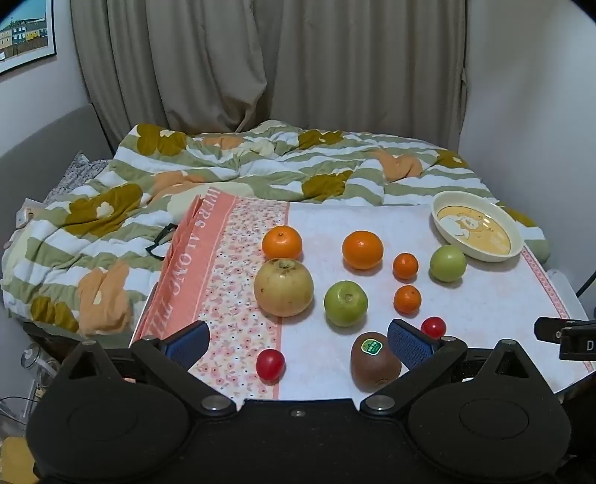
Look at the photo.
quick q: the green apple or the red tomato at <270, 366>, which is smaller in real life?
The red tomato
Which direction, right or left, gets the kiwi over to the floral cloth at <238, 283>?
Left
The spot occupied by the green apple at <345, 303> is where the red tomato at <270, 366> needs to end up; what move in the camera's left/right, up/down and forward/back directions gets it there? (in m)
Right 0.081 metres; up 0.061 metres; forward 0.030 metres
From the camera's view, does the pear sit to the right or to the left of the kiwi?
Left
Which way does the pear have to go in the picture to reach the red tomato at <270, 366>? Up or down?
Down
The floral cloth at <238, 283> remains still. In the picture, must the red tomato at <270, 366> travel down or up to get to it?
Up
If the kiwi is the reference, is the floral cloth at <238, 283> farther from the camera or closer?
Farther
The pear won't move. To reach it, does the kiwi go up or down in the image?
Up
